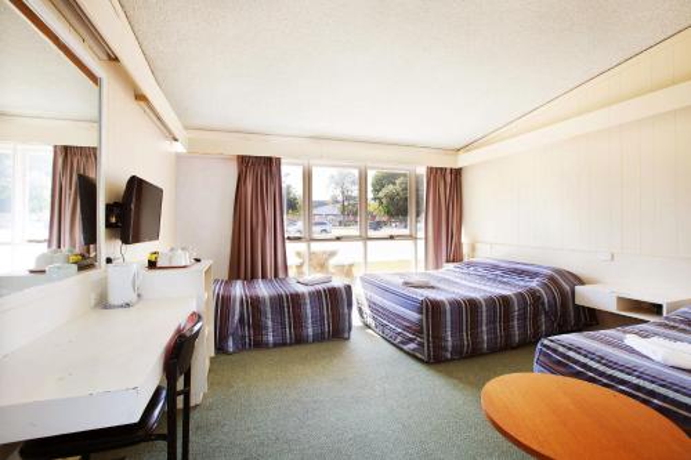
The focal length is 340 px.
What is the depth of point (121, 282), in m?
1.808
